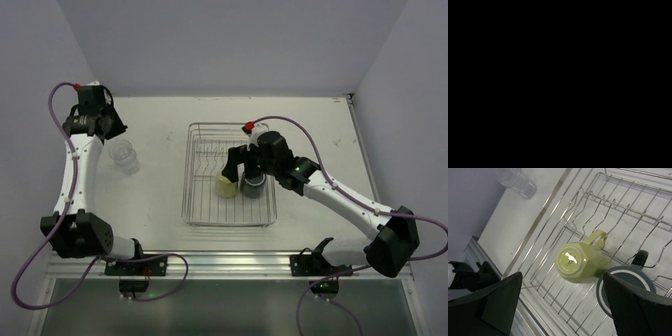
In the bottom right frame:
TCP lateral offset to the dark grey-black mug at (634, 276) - 102 mm to the right
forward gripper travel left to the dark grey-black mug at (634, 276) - 17 mm
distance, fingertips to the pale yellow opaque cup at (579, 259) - 73 mm
